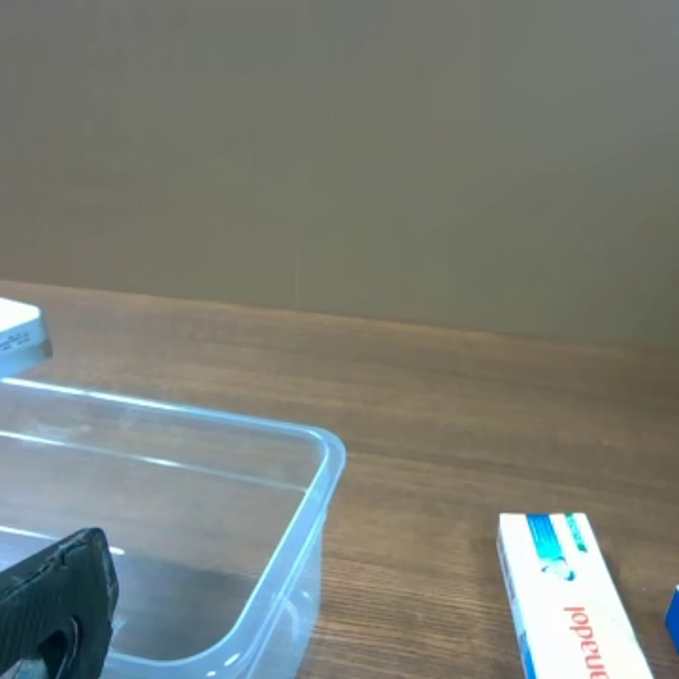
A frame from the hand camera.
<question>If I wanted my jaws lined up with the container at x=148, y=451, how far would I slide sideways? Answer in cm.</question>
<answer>13.7cm to the left.</answer>
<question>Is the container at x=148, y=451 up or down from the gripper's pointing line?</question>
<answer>Down.</answer>
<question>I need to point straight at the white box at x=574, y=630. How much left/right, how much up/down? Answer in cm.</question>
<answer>6.9cm to the right, then 17.2cm down.</answer>
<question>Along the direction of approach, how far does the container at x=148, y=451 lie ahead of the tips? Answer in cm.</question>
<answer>Roughly 17.6cm.</answer>
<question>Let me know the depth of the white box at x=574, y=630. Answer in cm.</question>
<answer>Roughly 28.5cm.</answer>
